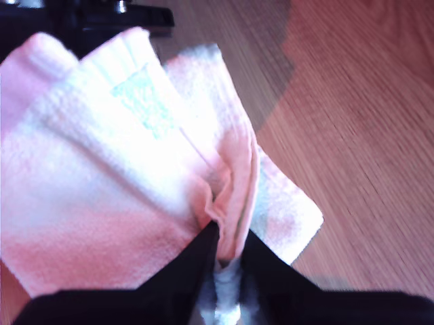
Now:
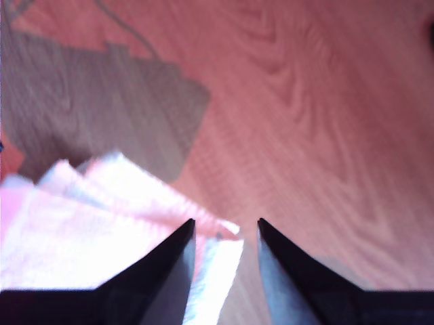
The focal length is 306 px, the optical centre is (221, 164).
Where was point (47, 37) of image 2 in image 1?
out of view
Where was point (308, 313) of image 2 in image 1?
on the gripper
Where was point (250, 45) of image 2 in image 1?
out of view
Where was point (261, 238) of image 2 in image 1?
on the gripper
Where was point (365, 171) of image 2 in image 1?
out of view
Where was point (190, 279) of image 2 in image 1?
on the gripper
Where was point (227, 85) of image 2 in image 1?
out of view
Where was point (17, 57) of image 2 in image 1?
out of view
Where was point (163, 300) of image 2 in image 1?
on the gripper
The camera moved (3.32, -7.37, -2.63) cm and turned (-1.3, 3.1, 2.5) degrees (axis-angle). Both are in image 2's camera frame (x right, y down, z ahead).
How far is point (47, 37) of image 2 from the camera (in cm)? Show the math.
In image 1: out of view, so can't triangulate
Estimated depth ~ 24.1 cm
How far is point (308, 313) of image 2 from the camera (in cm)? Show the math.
In image 1: it moves with the camera, so can't triangulate
Estimated depth ~ 7.5 cm
